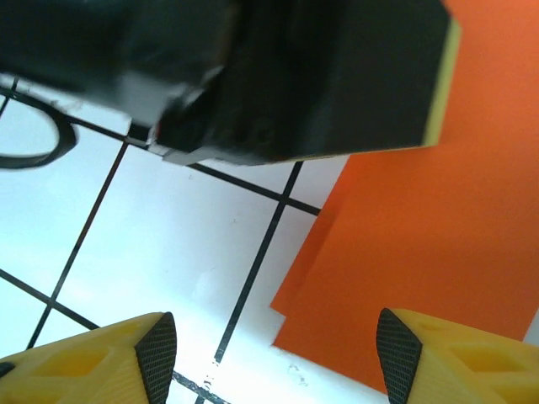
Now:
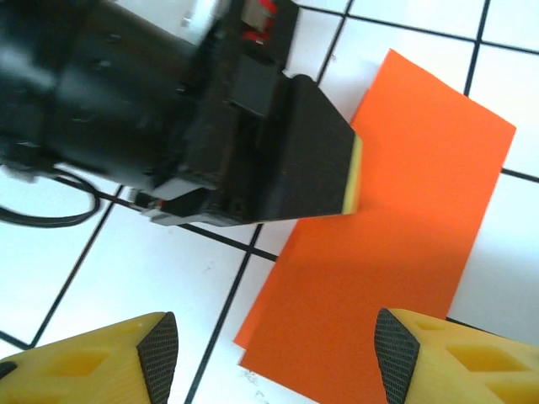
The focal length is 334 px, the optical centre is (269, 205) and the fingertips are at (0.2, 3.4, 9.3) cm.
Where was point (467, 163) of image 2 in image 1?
out of view
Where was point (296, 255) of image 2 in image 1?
[343, 209]
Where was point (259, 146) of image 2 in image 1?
[296, 37]
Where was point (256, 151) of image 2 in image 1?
[291, 48]
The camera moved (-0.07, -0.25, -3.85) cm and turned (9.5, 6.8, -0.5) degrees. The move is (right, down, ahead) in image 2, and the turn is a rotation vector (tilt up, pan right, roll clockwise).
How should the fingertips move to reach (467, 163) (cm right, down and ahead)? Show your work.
Match in image 1: out of view, so can't triangulate
Depth ≈ 19.8 cm
Right of the camera ≈ 11.9 cm
Down from the camera ≈ -2.5 cm
From the fingertips = (right, down, depth) - fingertips = (11.9, -2.5, 19.8) - (0.2, 3.4, 9.3) = (11.7, -5.9, 10.5) cm
Between the fingers? no
